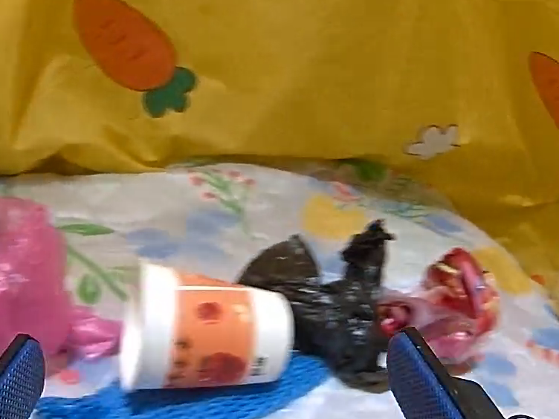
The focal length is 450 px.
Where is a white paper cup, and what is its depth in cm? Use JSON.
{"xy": [190, 331], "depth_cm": 21.0}
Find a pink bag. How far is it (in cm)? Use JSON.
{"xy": [4, 291], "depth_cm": 20.8}
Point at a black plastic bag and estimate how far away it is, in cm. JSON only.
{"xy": [334, 314], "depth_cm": 26.2}
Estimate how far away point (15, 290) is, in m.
0.212
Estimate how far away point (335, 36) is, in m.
0.396
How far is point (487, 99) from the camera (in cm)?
46.0
